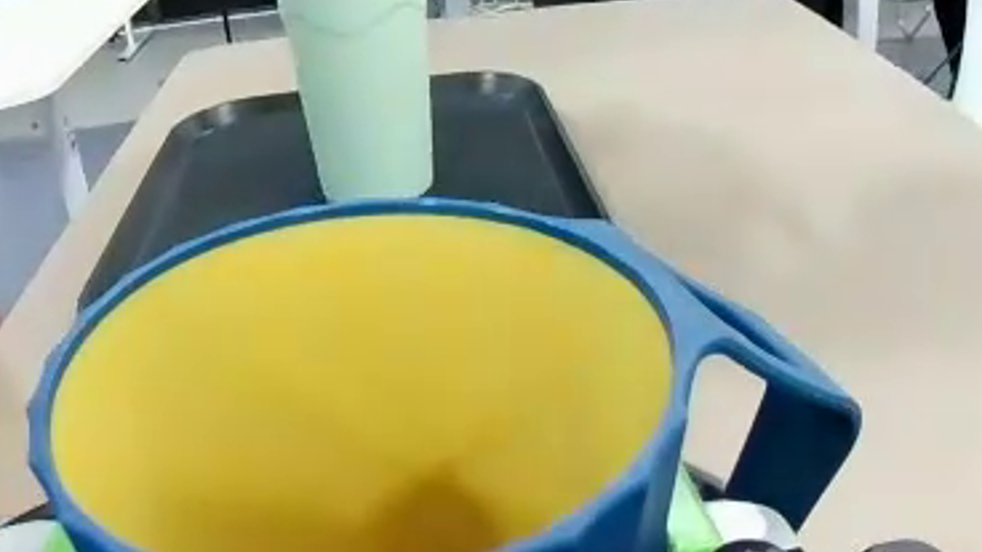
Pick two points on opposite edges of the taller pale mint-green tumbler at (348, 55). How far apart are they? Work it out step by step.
Physical size ≈ 7.2 cm
Endpoints: (294, 62), (426, 47)
Apparent size = √((426 − 294)² + (62 − 47)²) = 133 px
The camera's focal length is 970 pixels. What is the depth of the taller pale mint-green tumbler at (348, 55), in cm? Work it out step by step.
Distance = focal length × physical size ÷ apparent size = 970 × 7.2 ÷ 133 = 52.5 cm
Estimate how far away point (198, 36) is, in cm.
427.5
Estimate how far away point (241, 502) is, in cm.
13.1
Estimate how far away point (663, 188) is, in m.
0.528
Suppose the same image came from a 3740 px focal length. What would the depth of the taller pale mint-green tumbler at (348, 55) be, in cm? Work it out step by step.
Distance = focal length × physical size ÷ apparent size = 3740 × 7.2 ÷ 133 = 202.5 cm
